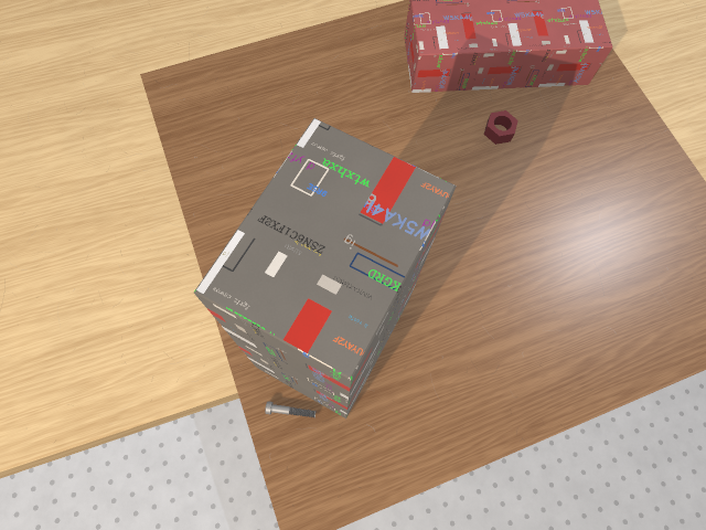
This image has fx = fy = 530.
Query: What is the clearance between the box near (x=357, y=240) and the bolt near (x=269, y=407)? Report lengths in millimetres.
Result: 6 mm.
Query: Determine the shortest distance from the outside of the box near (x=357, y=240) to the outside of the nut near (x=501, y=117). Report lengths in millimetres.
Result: 174 mm.
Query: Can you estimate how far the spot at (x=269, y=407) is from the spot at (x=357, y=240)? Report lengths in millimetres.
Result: 201 mm.
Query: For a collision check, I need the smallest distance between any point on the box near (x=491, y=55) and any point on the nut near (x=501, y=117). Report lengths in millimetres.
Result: 35 mm.
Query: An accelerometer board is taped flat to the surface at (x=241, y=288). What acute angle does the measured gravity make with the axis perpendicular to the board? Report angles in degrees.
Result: 0 deg.
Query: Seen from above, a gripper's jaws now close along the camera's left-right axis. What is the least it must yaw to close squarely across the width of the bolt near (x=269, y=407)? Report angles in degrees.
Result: 86 deg.
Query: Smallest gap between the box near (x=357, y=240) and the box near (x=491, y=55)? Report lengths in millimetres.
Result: 188 mm.
